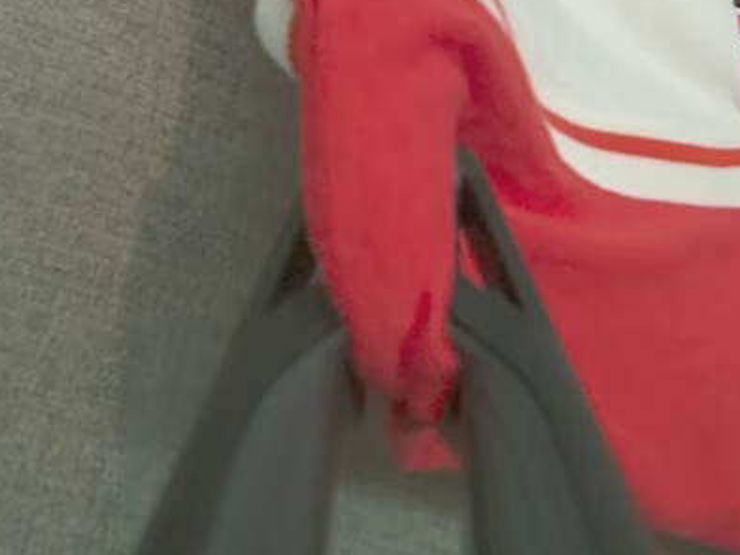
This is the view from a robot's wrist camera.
Looking at the spot at pixel [108, 416] and the spot at pixel [729, 463], the camera sits closer to the spot at pixel [108, 416].
From the spot at pixel [108, 416] to the spot at pixel [269, 155] it is 2 in.
From the viewpoint of this photo, the spot at pixel [269, 155] is 7 in away.
